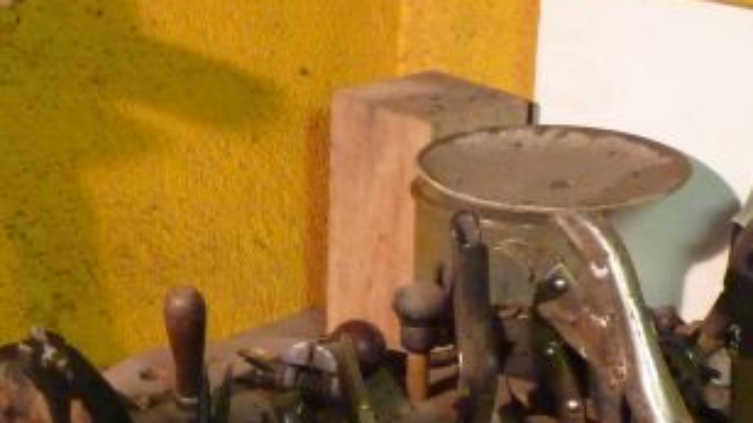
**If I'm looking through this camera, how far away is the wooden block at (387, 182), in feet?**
4.8

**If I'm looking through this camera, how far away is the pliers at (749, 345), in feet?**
4.0

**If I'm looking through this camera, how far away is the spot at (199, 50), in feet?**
5.0

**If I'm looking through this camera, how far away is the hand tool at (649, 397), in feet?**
3.8

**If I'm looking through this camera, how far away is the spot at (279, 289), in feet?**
5.4

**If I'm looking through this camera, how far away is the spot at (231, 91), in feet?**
5.1

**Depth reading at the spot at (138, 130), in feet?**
5.0

